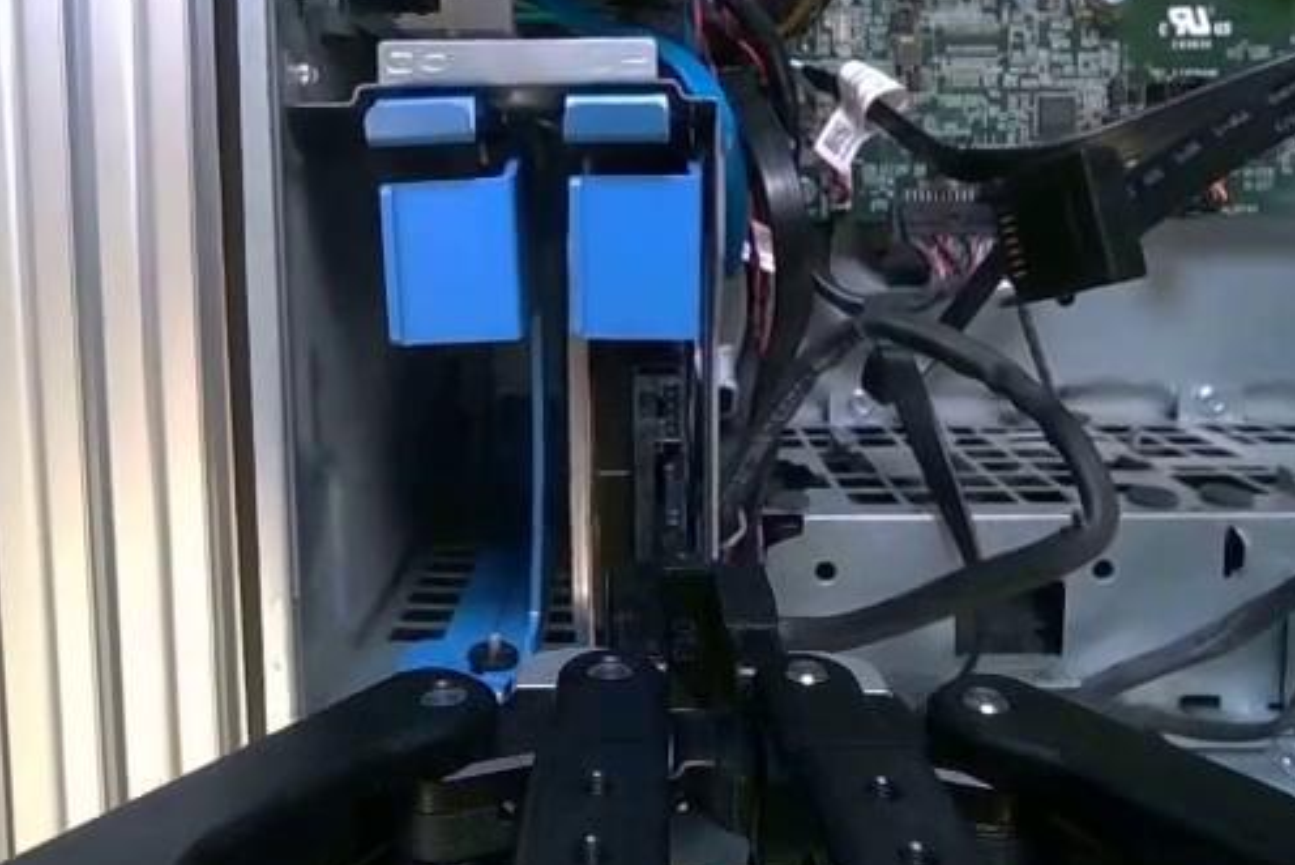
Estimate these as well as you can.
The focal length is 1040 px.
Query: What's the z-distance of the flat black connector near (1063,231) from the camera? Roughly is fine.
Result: 11 centimeters, roughly.
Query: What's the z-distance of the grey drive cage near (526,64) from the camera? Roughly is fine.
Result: 16 centimeters, roughly.
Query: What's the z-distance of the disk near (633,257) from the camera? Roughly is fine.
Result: 16 centimeters, roughly.
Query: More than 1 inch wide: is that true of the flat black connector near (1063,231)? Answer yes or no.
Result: No.
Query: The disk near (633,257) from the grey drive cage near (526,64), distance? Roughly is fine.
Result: My estimate is 3 centimeters.
